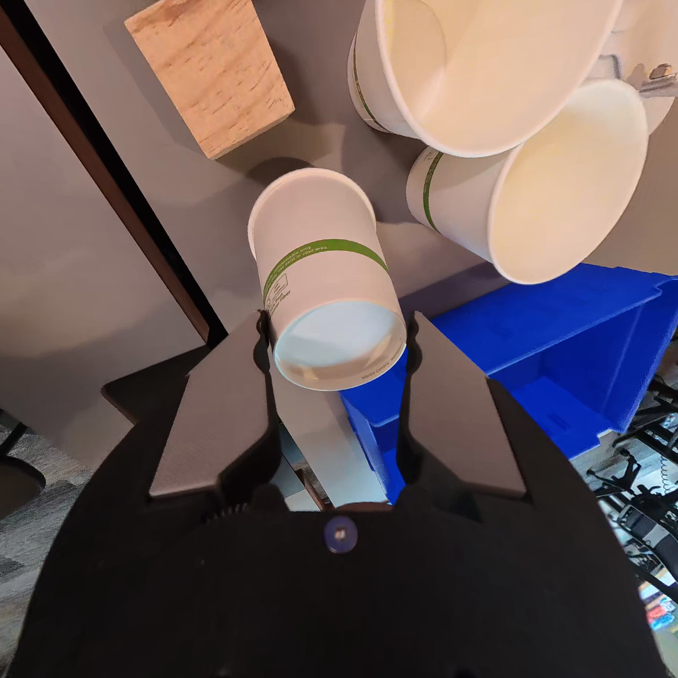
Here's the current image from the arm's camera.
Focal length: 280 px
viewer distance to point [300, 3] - 15.8 cm
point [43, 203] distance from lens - 16.9 cm
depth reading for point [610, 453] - 281.5 cm
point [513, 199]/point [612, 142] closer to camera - point [612, 142]
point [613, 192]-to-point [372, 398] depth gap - 7.1 cm
